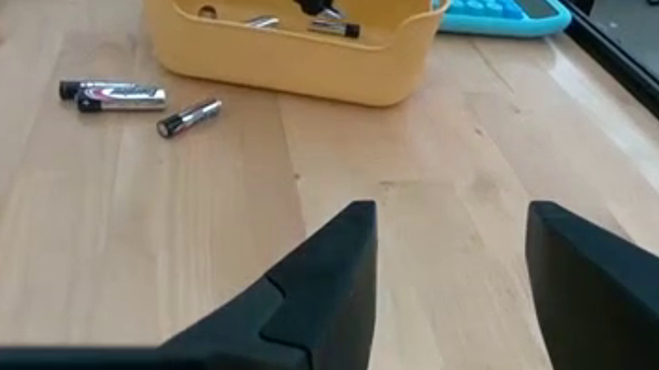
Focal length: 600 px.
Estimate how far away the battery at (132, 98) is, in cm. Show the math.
True size ≈ 4.9 cm
Edges: (77, 100), (164, 97)
Size in pixels = √((164 − 77)² + (100 − 97)²) = 87 px
Depth = focal length × true size / size in pixels = 600 × 4.9 / 87 = 33.8 cm
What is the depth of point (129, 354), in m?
0.035
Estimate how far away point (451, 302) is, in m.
0.286
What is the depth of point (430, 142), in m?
0.399
